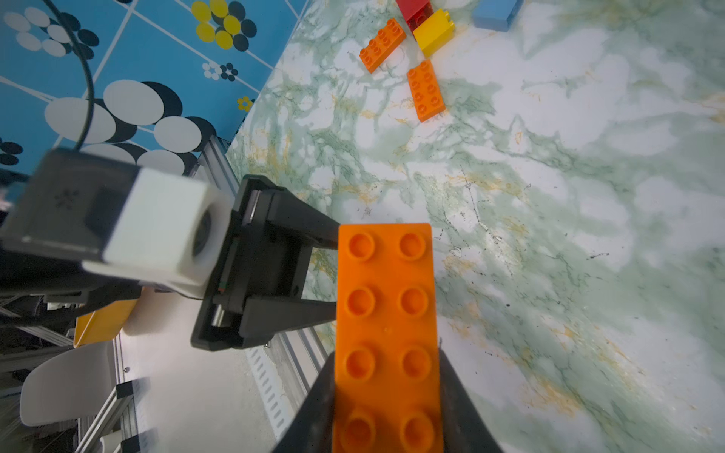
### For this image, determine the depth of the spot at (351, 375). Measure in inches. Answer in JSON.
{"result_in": 2.8}

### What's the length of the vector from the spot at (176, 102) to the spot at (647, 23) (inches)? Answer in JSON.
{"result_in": 26.4}

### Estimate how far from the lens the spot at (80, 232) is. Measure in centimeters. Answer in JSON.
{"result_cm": 7.2}

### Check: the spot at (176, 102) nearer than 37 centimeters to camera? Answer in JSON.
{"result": false}

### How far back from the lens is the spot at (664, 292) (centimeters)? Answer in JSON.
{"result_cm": 18.2}

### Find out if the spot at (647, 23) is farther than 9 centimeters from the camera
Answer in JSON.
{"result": true}

